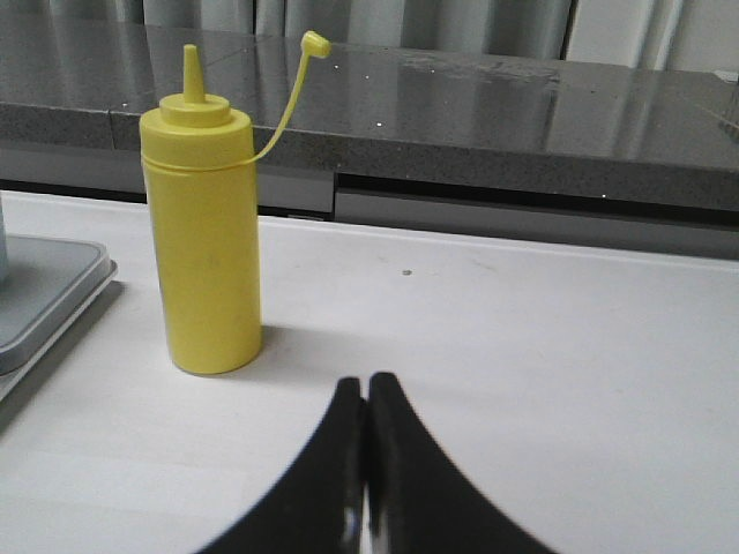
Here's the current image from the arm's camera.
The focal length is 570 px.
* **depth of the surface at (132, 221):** 22.6 in
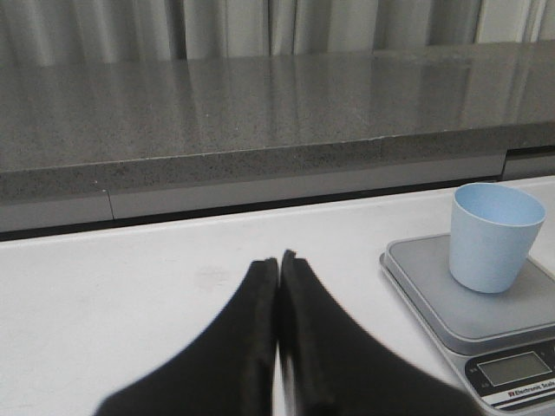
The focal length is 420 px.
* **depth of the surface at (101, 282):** 18.9 in
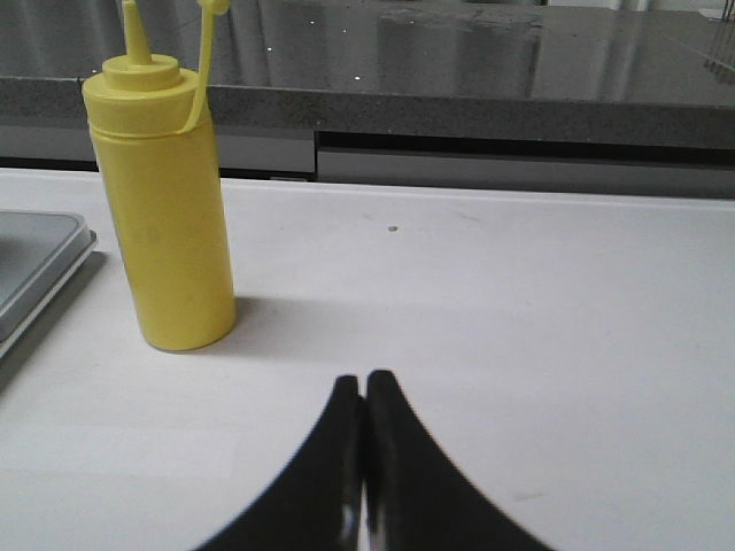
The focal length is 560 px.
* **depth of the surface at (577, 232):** 19.9 in
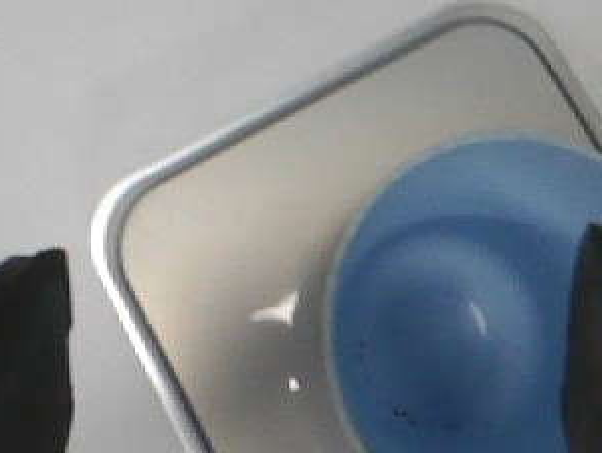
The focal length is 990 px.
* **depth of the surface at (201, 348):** 10.4 in
